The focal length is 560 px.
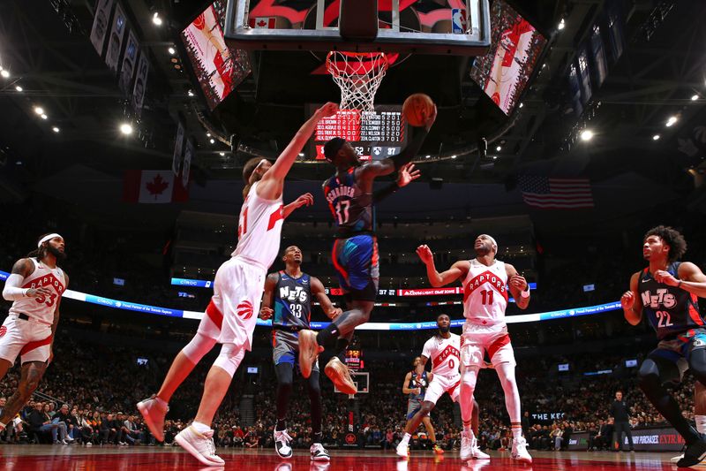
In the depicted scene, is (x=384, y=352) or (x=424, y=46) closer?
(x=424, y=46)

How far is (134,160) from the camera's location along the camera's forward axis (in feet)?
95.4

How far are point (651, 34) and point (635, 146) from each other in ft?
37.9

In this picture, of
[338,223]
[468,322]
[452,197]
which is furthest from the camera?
[452,197]

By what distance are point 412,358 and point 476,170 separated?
16868 millimetres

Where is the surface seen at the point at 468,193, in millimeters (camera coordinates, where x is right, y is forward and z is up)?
(7477, 36219, 2693)

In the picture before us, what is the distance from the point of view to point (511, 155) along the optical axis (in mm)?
22844

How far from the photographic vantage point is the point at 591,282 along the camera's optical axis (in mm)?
34625

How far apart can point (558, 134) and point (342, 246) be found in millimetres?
18387

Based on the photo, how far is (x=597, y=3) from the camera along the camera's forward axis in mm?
14711

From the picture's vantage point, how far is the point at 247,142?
20.0 meters

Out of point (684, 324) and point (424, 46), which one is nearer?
point (684, 324)

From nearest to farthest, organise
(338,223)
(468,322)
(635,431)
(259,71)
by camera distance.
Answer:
1. (338,223)
2. (468,322)
3. (259,71)
4. (635,431)

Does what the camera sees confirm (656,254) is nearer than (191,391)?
Yes

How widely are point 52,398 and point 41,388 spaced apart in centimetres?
322

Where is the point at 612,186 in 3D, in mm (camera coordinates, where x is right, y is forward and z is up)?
(15185, 32594, 2888)

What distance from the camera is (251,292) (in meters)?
4.28

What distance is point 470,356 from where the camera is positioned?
21.4 ft

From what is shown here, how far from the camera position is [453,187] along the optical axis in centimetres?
3559

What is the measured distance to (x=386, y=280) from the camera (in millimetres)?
37906

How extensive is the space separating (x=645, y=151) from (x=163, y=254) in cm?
3017

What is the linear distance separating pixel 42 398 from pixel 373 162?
20.0m

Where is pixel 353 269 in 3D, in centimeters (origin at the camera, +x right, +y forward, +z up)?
(0, 500, -31)
